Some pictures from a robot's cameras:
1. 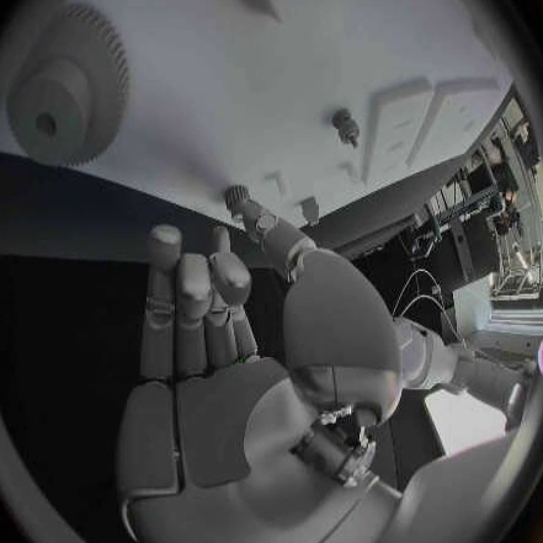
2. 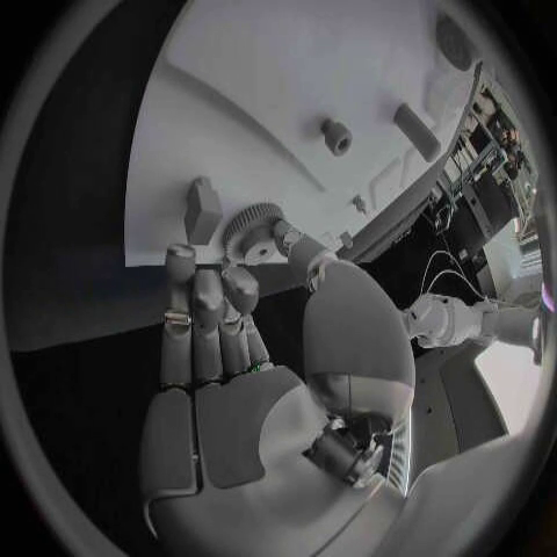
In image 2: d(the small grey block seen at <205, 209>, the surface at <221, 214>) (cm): 0.9
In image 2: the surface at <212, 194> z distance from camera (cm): 7.3
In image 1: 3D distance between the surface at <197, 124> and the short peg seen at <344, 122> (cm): 8.9
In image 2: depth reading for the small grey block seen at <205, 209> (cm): 6.5
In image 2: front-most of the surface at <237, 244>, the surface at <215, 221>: surface at <215, 221>
